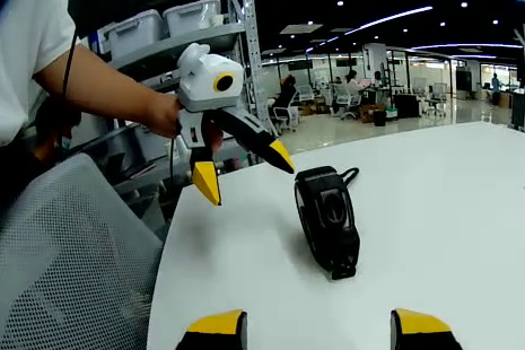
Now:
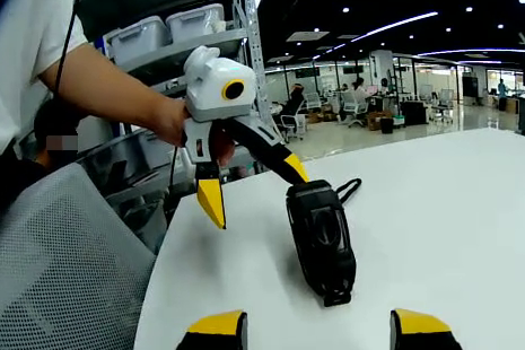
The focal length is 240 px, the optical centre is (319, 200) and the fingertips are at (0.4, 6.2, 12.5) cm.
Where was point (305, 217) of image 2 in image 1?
[315, 198]
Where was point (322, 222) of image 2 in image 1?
[330, 203]
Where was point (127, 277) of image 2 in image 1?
[136, 264]
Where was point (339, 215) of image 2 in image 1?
[345, 196]
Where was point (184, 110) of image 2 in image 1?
[177, 102]
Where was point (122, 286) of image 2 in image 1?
[132, 272]
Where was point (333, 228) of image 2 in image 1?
[340, 208]
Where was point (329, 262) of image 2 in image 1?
[335, 240]
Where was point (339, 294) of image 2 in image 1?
[346, 268]
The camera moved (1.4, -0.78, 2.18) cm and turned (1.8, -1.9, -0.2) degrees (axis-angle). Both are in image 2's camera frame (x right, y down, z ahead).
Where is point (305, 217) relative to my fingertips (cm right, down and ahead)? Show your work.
Same point in image 1: (315, 198)
Lens distortion: small
Without the rotation = (315, 198) rotated by (-1.8, 1.9, 0.2) degrees = (323, 206)
Shift in x = 323 - 305 = 18 px
Pixels from centre = 323 - 319 = 4 px
Depth = (focal length * move right - pixels from centre * move ahead) / shift = (240 * 1.4 - 4 * 2.18) / 18 = (336 - 8.72) / 18 = 327.28 / 18 = 18.2 cm
Right of the camera = (x - centre x) * depth / focal length = (305 - 319) * 18.2 / 240 = -1.1 cm
Down from the camera = (y - centre y) * depth / focal length = (217 - 200) * 18.2 / 240 = 1.3 cm
Offset = (right, down, depth) - fingertips = (-1.1, 1.3, 18.2) - (0.4, 6.2, 12.5) = (-1.5, -4.9, 5.7) cm
If I closed now, would that point be between the fingertips? no
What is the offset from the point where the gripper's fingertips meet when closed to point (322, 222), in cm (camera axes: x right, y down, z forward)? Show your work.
Same point in image 1: (330, 203)
Lens distortion: small
Without the rotation = (330, 203) rotated by (-1.8, 1.9, 0.2) degrees = (338, 211)
Shift in x = 338 - 322 = 16 px
Pixels from centre = 338 - 319 = 19 px
Depth = (focal length * move right - pixels from centre * move ahead) / shift = (240 * 1.4 - 19 * 2.18) / 16 = (336 - 41.42) / 16 = 294.58 / 16 = 18.4 cm
Right of the camera = (x - centre x) * depth / focal length = (322 - 319) * 18.4 / 240 = 0.2 cm
Down from the camera = (y - centre y) * depth / focal length = (222 - 200) * 18.4 / 240 = 1.7 cm
Offset = (right, down, depth) - fingertips = (0.2, 1.7, 18.4) - (0.4, 6.2, 12.5) = (-0.2, -4.5, 5.9) cm
If I closed now, would that point be between the fingertips? no
